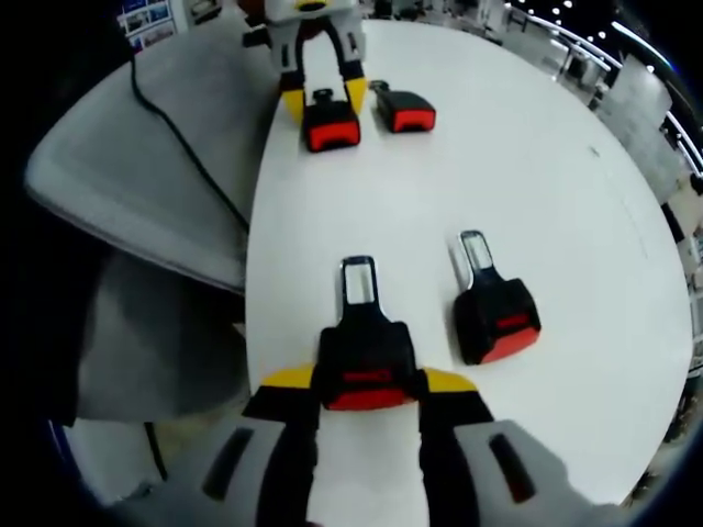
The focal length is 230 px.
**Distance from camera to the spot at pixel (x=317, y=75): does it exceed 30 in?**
no

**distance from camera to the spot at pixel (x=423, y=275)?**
6.0 in

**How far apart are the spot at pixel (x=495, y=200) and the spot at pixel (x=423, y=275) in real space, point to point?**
4.2 in

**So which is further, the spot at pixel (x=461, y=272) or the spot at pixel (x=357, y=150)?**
the spot at pixel (x=357, y=150)

